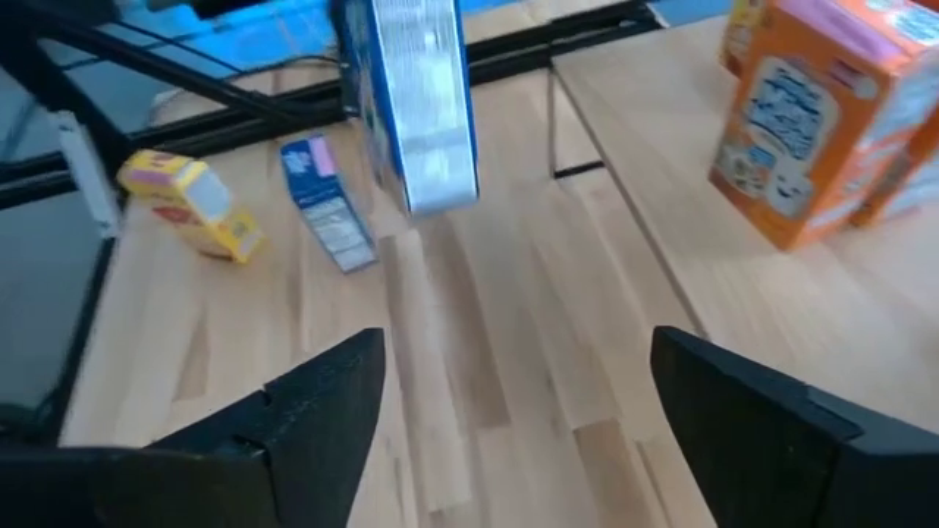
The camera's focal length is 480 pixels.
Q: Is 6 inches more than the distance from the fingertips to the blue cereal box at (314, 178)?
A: No
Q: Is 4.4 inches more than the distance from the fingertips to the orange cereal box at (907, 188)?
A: No
